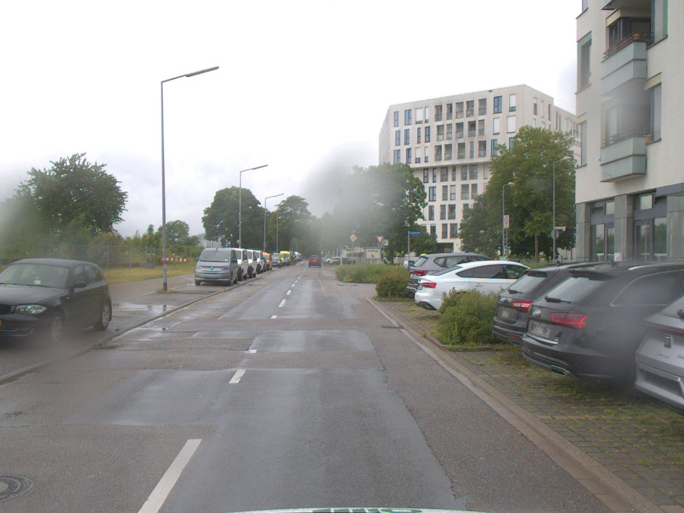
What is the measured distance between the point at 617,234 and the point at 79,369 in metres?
19.2

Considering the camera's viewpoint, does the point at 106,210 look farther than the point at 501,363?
Yes

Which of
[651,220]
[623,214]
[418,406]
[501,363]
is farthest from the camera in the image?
[623,214]

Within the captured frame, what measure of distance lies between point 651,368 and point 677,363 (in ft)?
1.97

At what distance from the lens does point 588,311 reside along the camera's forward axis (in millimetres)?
7443

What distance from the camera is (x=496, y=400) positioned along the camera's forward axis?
755cm

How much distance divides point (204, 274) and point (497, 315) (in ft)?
83.8

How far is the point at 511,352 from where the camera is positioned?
37.0ft

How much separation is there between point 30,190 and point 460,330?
76.7 metres

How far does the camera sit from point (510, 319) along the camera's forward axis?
10.4 meters

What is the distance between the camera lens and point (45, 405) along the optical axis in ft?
23.5

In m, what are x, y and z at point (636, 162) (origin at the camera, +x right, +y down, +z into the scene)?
(9.03, -2.75, 21.28)

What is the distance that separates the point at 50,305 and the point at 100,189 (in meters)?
72.1

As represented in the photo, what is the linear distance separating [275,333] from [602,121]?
1659cm

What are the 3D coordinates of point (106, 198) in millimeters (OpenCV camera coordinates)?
(-26964, -6372, 78465)

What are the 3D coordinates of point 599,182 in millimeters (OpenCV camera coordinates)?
(9249, -2530, 24891)

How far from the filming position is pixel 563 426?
6438 mm

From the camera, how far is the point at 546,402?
7.38 m

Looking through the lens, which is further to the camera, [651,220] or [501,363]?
[651,220]

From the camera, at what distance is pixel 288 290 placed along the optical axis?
2835 centimetres

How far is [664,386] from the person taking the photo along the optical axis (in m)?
5.73

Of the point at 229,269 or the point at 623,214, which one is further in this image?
the point at 229,269

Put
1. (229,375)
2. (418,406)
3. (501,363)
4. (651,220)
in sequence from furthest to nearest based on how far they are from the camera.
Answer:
(651,220) → (501,363) → (229,375) → (418,406)
